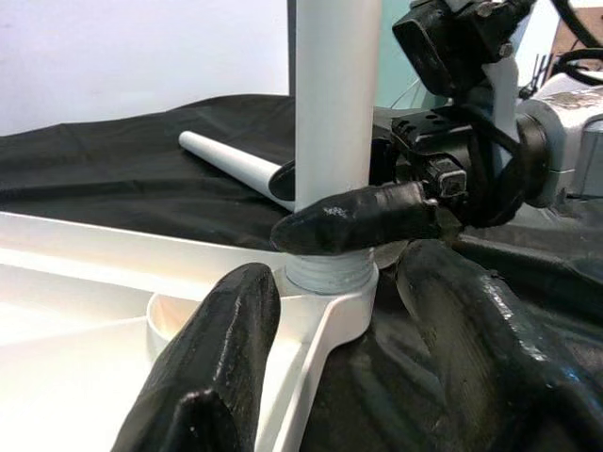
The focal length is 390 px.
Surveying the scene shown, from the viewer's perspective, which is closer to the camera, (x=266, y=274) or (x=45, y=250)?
(x=266, y=274)

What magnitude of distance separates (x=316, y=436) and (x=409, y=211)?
0.104m

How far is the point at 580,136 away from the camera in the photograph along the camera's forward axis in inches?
7.21

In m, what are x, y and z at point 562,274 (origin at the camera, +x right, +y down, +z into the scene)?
(0.167, 0.031, 0.248)

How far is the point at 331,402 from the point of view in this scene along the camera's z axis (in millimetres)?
177

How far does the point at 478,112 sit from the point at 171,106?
644mm

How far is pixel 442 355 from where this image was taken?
7.9cm

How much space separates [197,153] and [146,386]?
1.319 ft

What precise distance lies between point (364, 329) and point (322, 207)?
0.079 metres

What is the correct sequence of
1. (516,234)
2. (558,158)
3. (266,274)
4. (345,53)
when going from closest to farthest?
(266,274)
(345,53)
(558,158)
(516,234)

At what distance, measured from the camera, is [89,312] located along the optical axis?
0.207 metres

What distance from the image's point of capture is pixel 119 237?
23.5cm

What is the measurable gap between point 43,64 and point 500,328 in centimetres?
66.1

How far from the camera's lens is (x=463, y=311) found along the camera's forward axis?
7.0 cm

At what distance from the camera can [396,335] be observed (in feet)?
0.693

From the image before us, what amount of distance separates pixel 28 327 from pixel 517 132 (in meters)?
0.269

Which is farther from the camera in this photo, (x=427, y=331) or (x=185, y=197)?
(x=185, y=197)

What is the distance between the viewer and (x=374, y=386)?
18.5 centimetres

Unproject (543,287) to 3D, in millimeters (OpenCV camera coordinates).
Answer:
(154, 39, 246)

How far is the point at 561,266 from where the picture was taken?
251 mm

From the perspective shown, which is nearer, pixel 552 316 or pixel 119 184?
pixel 552 316

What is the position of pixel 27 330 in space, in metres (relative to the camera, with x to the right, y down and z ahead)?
(-0.145, 0.054, 0.199)

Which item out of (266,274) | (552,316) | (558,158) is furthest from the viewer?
(552,316)
